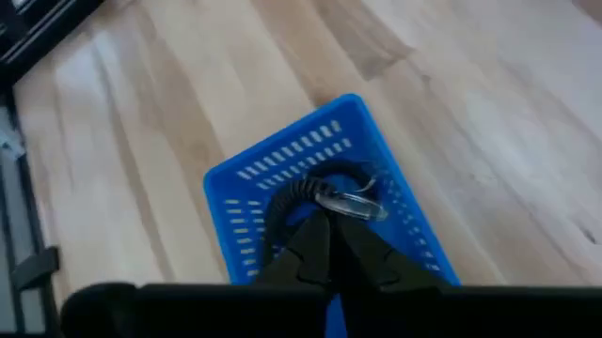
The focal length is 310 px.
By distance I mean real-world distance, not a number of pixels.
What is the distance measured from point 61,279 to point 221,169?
0.831 ft

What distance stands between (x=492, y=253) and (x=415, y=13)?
179 millimetres

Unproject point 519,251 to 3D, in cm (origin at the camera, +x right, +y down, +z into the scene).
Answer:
(13.1, 4.8, 18.2)

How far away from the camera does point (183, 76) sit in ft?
0.99

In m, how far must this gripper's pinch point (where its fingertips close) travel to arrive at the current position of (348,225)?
0.02

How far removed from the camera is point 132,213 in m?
0.29

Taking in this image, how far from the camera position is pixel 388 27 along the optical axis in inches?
9.28

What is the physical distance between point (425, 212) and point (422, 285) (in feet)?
0.53

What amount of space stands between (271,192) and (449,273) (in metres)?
0.14

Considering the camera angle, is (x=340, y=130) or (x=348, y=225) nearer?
(x=348, y=225)

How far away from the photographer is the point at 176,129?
0.29 metres

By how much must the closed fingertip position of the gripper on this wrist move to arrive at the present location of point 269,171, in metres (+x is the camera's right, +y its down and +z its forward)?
(-0.034, -0.019, 0.108)

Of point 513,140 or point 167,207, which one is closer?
point 513,140

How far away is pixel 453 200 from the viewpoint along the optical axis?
7.87 inches

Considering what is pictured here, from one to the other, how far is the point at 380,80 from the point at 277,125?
0.09 m

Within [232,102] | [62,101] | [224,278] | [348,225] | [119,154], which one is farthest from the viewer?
[62,101]

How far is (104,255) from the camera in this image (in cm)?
29.8

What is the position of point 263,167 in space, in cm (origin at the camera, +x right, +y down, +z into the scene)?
(-2.7, -0.3, 21.2)

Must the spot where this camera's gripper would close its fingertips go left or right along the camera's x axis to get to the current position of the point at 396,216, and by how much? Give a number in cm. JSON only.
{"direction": "right", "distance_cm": 5.2}

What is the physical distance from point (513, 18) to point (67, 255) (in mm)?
448

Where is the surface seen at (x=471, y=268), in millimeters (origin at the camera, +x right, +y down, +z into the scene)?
(106, 61, 190)

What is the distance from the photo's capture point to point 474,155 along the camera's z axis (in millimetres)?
200

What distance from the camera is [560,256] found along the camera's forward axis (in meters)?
0.17

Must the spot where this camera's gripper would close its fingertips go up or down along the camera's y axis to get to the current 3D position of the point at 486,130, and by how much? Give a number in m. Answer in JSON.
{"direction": "up", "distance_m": 0.045}

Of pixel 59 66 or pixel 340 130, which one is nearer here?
pixel 340 130

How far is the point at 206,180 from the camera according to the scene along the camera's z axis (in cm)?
20.2

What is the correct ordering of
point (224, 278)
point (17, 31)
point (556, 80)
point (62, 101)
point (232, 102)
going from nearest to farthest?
point (556, 80) → point (224, 278) → point (232, 102) → point (62, 101) → point (17, 31)
